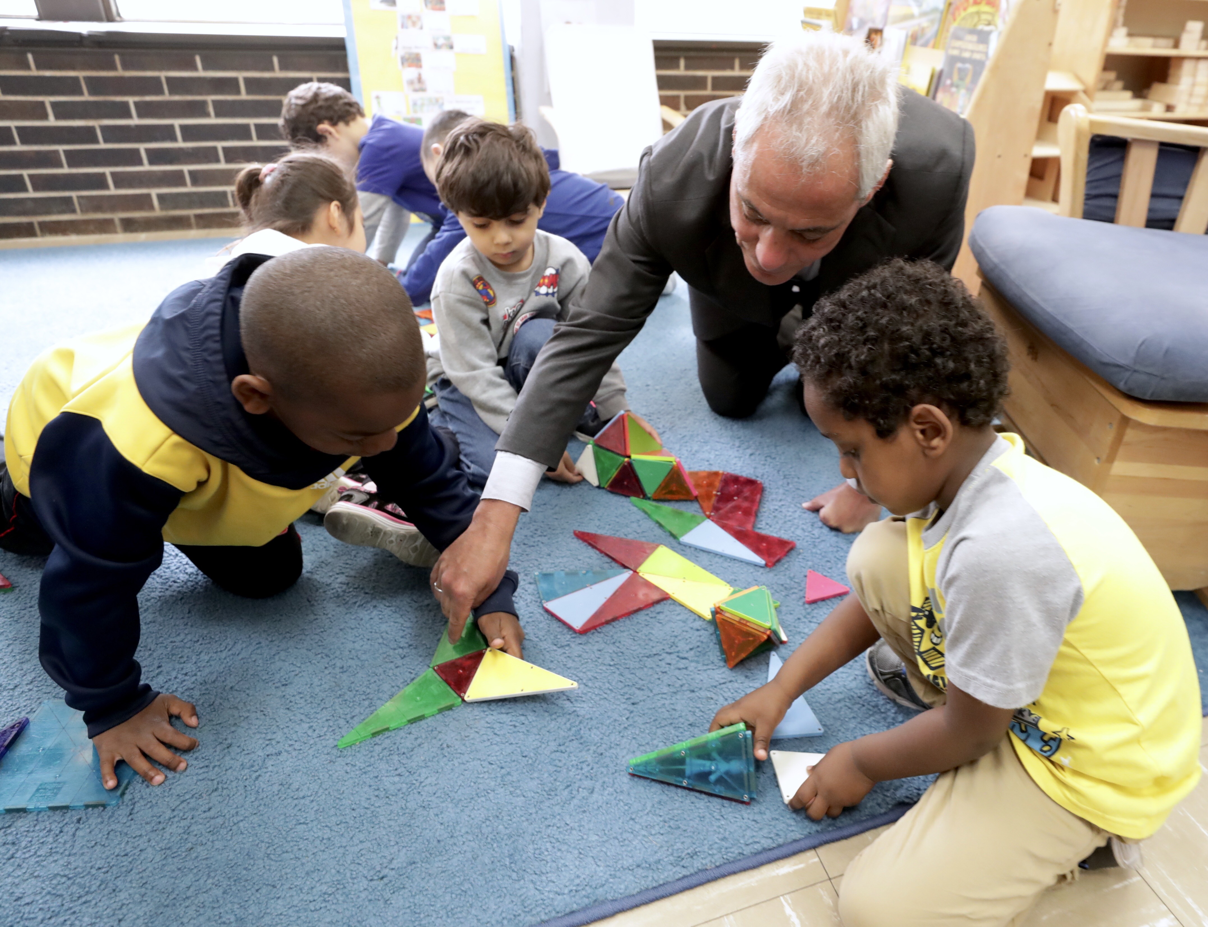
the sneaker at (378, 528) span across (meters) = 0.07
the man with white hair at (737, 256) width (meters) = 0.53
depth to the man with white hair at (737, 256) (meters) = 1.29
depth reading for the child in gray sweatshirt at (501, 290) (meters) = 1.60
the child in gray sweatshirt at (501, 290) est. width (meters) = 0.25
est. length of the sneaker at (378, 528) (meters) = 0.16
